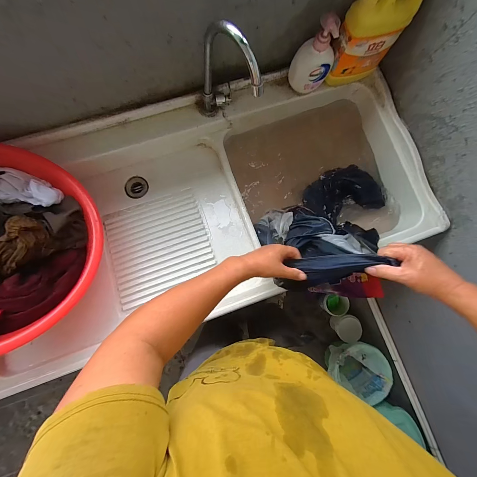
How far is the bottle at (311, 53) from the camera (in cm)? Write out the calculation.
Endpoints: (339, 18), (293, 90)
Real size: about 20.5 cm
Apparent size = sqrt((339 - 293)^2 + (90 - 18)^2) = 85 px
Focal length: about 240 px
Depth = focal length * real size / apparent size = 240 * 20.5 / 85 = 57.9 cm
